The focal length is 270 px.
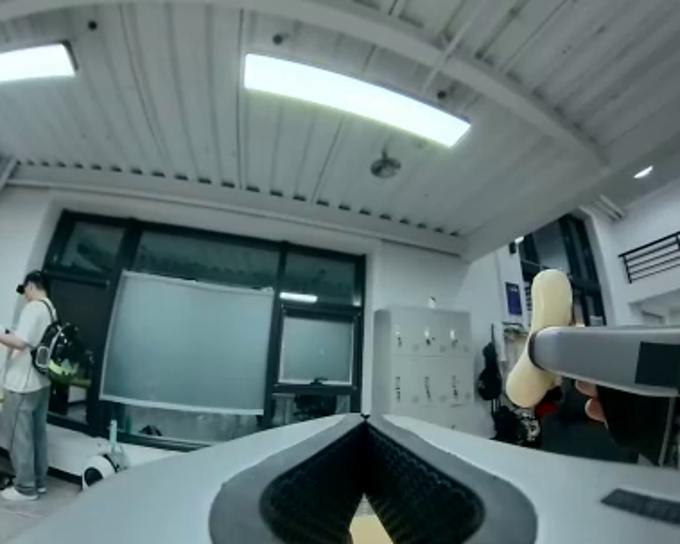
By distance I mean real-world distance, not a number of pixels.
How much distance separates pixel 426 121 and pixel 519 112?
0.593m

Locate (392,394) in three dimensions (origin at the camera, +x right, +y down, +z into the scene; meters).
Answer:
(0.401, 0.959, 1.977)

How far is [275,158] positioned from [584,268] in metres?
6.553

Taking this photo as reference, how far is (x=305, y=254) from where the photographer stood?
9.864ft

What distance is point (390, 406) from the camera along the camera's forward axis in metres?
1.954

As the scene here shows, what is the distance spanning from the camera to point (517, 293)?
3309mm

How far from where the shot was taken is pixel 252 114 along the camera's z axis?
1708 mm

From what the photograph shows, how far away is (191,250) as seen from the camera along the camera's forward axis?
105.52 inches

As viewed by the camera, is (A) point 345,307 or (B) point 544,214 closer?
(B) point 544,214

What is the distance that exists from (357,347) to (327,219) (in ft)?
4.451

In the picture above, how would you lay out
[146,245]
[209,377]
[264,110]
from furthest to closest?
1. [146,245]
2. [209,377]
3. [264,110]

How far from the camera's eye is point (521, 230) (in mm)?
2378

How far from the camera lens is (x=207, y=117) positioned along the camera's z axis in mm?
1713

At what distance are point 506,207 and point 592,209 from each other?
519.6 cm

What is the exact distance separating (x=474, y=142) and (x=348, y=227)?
4.685 feet

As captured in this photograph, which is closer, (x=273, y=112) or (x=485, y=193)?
(x=273, y=112)

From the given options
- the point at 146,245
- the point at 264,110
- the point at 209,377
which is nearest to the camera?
the point at 264,110

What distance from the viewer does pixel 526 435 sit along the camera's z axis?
226.3 cm

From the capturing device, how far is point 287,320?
106.14 inches

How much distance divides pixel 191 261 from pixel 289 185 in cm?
128.2

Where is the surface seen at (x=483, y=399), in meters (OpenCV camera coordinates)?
(1.533, 1.374, 2.505)

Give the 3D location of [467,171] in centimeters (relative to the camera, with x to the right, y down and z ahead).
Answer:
(106.1, -86.1, 207.5)
